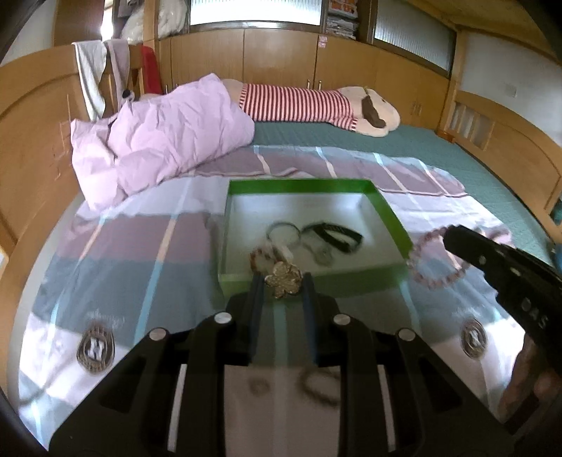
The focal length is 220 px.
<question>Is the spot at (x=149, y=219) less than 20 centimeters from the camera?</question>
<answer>No</answer>
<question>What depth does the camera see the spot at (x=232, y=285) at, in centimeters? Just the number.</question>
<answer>23.6</answer>
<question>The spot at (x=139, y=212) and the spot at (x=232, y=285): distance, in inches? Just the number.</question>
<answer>12.4</answer>
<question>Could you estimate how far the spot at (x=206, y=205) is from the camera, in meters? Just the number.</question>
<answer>0.427</answer>
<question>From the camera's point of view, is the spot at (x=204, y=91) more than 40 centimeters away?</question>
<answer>Yes</answer>
